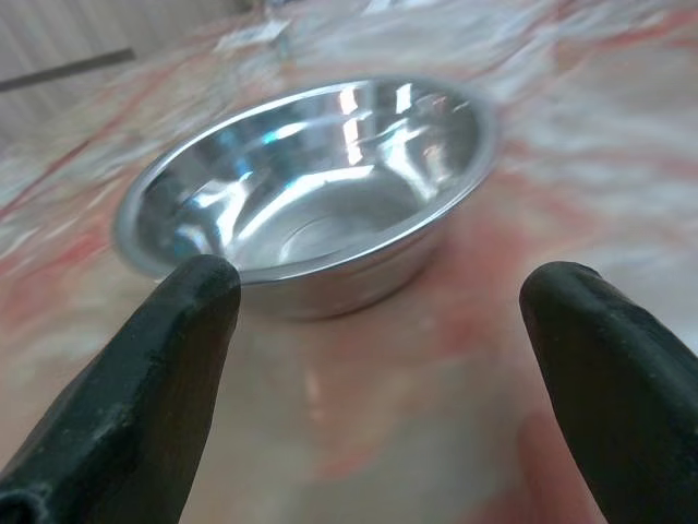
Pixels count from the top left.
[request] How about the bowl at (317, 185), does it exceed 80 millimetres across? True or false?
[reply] True
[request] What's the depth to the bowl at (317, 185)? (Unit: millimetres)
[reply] It's about 195 millimetres away.
